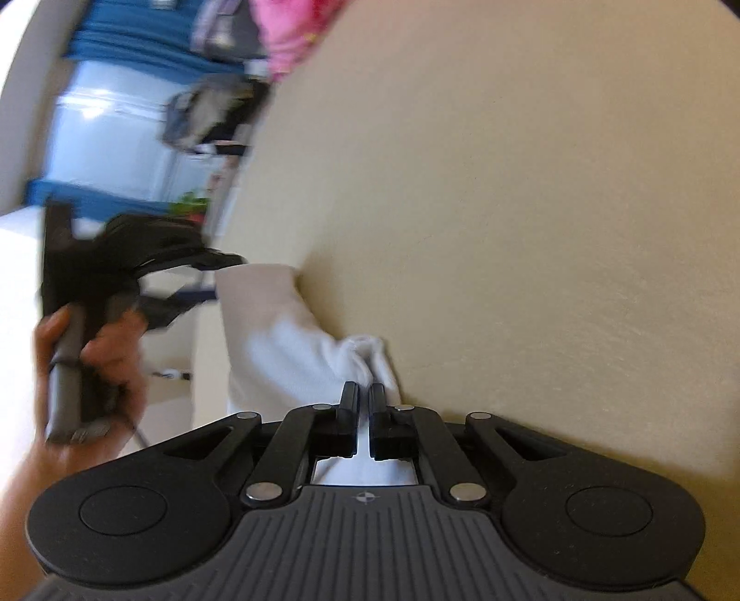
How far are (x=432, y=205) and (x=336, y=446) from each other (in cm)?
10.8

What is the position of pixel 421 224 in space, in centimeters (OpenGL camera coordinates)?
(2.2, 4.0, -15.3)

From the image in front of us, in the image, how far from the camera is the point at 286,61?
95.9 centimetres

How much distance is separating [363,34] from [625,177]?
1.329 ft

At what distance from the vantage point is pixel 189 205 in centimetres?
204.4

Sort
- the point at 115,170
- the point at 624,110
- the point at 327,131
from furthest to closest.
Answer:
the point at 115,170 → the point at 327,131 → the point at 624,110

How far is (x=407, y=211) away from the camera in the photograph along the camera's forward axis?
16.4 cm

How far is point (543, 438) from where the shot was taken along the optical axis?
0.254 ft

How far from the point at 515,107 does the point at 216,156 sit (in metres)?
2.029

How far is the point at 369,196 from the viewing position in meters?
0.204

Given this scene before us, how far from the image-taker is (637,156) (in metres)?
0.069

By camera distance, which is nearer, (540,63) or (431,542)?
(431,542)

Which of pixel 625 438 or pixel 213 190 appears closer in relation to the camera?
pixel 625 438

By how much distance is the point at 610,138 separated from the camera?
0.077m

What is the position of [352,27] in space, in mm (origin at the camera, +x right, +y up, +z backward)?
(-29, 436, -396)

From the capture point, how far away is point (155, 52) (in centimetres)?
162.1

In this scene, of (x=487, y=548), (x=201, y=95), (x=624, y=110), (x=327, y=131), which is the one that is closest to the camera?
(x=487, y=548)

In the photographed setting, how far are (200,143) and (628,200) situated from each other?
2.211 m

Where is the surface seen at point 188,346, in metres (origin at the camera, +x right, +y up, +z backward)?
(-1.214, -0.228, -2.059)

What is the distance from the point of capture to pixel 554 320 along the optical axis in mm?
88

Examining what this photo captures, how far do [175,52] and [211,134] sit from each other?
3.173ft

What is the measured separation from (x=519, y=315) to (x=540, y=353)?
0.048 feet

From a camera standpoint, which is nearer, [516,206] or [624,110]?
[624,110]
